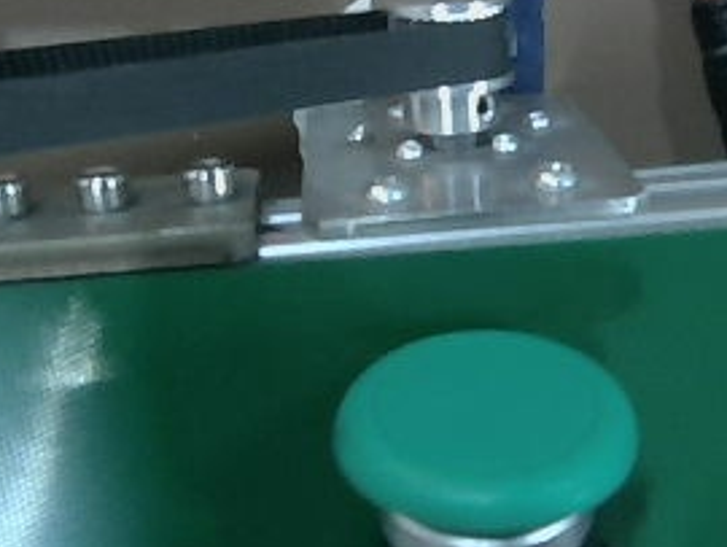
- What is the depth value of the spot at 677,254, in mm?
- 171 mm
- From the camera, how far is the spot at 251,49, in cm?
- 18.0 cm
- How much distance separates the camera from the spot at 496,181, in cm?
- 18.3 cm
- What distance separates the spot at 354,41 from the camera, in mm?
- 185 mm
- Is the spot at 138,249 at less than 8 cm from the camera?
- Nope
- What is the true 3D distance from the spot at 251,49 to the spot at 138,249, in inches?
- 1.3 in
